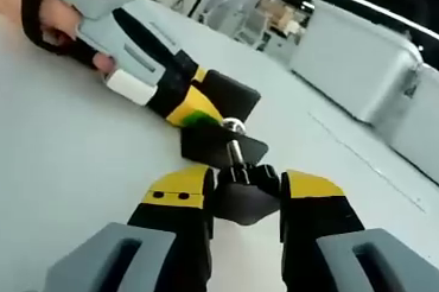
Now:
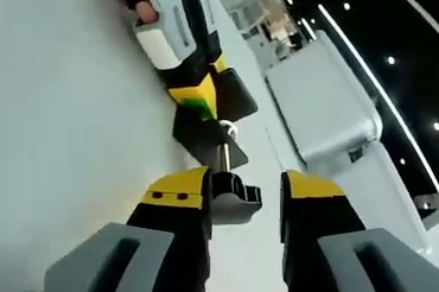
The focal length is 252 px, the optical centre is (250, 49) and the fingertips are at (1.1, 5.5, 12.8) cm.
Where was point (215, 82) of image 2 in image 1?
[203, 91]
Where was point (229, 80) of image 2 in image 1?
[215, 82]
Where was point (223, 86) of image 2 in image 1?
[213, 94]
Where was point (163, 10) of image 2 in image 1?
[113, 52]
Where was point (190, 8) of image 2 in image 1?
[142, 41]
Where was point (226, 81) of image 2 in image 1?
[213, 85]
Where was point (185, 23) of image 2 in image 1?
[143, 54]
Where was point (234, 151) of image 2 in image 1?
[246, 144]
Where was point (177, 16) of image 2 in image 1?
[131, 51]
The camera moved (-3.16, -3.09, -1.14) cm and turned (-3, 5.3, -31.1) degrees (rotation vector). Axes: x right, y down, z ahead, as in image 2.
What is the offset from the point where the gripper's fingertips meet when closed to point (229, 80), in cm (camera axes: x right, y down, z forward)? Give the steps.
Same point in image 1: (215, 82)
Lens distortion: small
Without the rotation = (215, 82) rotated by (3, -5.3, 31.1) degrees = (183, 40)
Parallax in x = 183 - 229 = -46 px
Pixels from centre = 183 - 250 = -67 px
Depth = (focal length × move right - pixels from centre × move ahead) / parallax = (252 × (-3.16) - (-67) × (-1.14)) / (-46) = (-796.32 - 76.38) / (-46) = -872.7 / (-46) = 19.0 cm
Right of the camera = (x - centre x) × depth / focal length = (229 - 250) × 19.0 / 252 = -1.6 cm
Down from the camera = (y - centre y) × depth / focal length = (80 - 49) × 19.0 / 252 = 2.3 cm
From the fingertips = (right, down, depth) - fingertips = (-1.6, 2.3, 19.0) - (1.1, 5.5, 12.8) = (-2.7, -3.2, 6.2) cm
Between the fingers? no
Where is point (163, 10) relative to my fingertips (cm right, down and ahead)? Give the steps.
Same point in image 1: (113, 52)
Lens distortion: too large to triangulate
Estimated depth ≈ 14.0 cm
Right of the camera ≈ -5.2 cm
Down from the camera ≈ -2.3 cm
From the fingertips = (right, down, depth) - fingertips = (-5.2, -2.3, 14.0) - (1.1, 5.5, 12.8) = (-6.3, -7.8, 1.2) cm
Between the fingers? no
